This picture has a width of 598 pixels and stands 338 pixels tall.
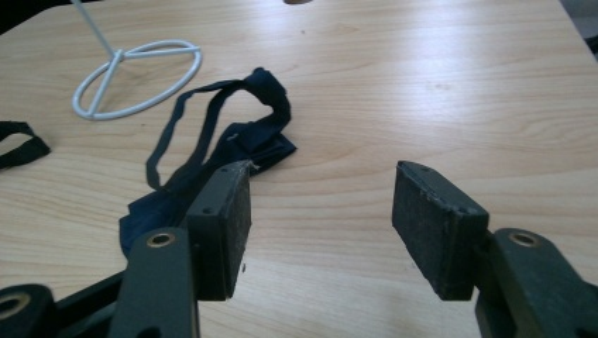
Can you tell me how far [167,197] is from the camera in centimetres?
18.7

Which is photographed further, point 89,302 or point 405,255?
point 405,255

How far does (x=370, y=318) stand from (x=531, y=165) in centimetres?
12.0

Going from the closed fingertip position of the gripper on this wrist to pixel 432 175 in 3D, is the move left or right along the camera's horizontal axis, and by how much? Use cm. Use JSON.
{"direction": "right", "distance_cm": 3.0}

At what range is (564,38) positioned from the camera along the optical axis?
0.229m

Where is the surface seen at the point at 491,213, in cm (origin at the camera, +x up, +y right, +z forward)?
(-2.2, 9.6, 15.2)

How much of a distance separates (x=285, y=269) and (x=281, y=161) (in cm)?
7.4

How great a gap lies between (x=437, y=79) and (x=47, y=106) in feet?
1.245

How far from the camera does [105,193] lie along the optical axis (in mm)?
215

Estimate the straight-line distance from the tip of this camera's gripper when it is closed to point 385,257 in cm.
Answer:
6.1

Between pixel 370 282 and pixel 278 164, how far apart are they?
0.308 ft

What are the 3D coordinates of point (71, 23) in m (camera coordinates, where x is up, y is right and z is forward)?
(0.241, -0.375, 0.502)

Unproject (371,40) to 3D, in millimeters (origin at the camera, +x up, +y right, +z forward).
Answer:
(118, 67, 280)

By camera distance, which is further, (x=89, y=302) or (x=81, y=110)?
(x=81, y=110)

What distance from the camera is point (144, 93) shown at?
0.297 meters

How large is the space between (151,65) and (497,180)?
339 millimetres

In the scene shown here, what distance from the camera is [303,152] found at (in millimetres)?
203

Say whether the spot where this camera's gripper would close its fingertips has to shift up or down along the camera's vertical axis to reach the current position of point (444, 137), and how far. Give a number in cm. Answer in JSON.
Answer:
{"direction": "up", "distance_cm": 2.6}

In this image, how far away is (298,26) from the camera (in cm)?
32.9

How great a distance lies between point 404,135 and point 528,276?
0.485 feet

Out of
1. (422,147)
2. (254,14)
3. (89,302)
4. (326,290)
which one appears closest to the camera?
(89,302)

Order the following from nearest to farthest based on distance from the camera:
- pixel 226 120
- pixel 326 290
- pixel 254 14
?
pixel 326 290 < pixel 226 120 < pixel 254 14

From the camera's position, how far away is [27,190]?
0.234 m

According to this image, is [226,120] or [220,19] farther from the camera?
[220,19]

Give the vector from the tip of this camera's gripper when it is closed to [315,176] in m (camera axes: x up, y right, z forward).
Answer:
(0.002, 0.001, 0.076)

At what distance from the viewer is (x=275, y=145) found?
19.6cm

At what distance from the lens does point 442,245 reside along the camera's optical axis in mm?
73
